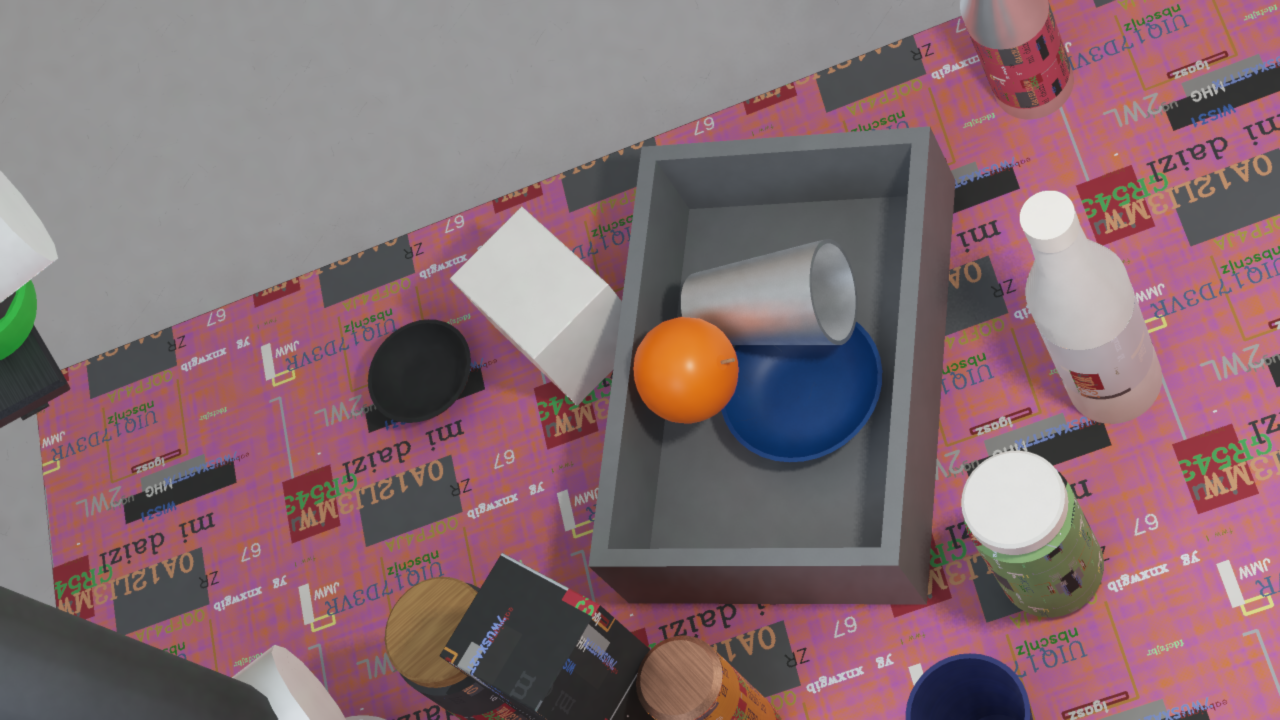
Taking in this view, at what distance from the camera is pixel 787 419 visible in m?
1.529

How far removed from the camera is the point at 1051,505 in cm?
131.3

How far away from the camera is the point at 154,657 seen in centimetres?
121.2

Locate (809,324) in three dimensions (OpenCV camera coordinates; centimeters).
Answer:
(10.7, -2.2, 146.7)

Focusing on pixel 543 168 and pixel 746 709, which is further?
pixel 543 168

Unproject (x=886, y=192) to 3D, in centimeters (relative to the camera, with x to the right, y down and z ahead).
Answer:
(16.7, -11.4, 156.9)

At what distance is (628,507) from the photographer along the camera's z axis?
1.494m

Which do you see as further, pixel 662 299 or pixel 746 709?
pixel 662 299

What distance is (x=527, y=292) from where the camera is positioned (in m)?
1.549

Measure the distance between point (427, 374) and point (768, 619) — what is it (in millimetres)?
323

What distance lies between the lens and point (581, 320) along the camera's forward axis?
1.535 metres

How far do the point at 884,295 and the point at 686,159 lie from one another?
0.161 m

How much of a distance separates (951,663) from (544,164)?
1.544m

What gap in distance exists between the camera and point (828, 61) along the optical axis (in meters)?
2.722

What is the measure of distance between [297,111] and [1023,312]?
1.636 m

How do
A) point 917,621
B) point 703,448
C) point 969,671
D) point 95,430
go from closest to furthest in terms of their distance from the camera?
1. point 969,671
2. point 917,621
3. point 703,448
4. point 95,430

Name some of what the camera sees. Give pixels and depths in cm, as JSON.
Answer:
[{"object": "cup", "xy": [778, 297], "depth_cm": 147.2}, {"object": "jar", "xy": [1032, 533], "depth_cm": 131.0}]

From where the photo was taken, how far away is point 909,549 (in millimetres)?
1414
